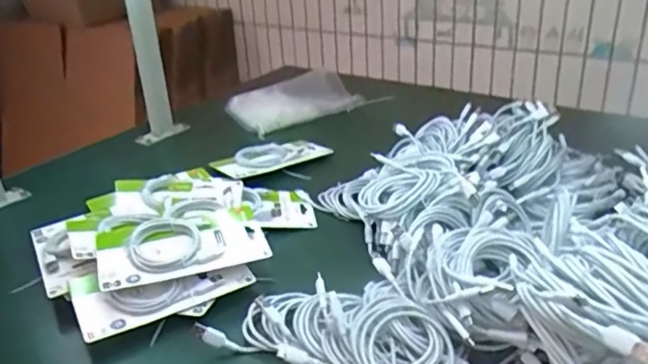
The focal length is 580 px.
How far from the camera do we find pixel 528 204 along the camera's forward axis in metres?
0.697

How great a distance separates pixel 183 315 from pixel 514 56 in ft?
3.583

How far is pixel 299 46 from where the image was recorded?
1635mm

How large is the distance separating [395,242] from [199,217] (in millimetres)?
238

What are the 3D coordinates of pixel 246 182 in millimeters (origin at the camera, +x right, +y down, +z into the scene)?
(-108, 1, 810)

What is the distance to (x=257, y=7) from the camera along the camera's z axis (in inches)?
59.04

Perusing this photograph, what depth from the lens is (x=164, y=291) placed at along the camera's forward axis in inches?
23.96

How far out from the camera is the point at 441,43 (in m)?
1.464

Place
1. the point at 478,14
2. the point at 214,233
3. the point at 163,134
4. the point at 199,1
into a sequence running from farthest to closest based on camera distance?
1. the point at 199,1
2. the point at 478,14
3. the point at 163,134
4. the point at 214,233

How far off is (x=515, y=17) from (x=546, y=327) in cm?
107.1

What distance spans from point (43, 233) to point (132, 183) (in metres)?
0.134

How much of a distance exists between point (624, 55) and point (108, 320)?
1.199 meters

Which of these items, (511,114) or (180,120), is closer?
(511,114)

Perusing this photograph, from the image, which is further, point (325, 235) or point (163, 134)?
point (163, 134)

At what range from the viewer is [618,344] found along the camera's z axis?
368 mm

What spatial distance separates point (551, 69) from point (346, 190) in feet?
2.759

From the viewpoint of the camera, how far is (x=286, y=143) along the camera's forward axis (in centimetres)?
93.7

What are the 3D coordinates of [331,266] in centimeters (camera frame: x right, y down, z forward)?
(0.9, 10.2, 70.1)

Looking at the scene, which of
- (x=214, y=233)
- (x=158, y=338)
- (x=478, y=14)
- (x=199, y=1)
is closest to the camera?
(x=158, y=338)

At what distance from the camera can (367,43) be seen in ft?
5.013

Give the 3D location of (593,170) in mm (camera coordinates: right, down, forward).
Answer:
(331, -15, 710)

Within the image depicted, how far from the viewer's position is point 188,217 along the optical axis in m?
0.694
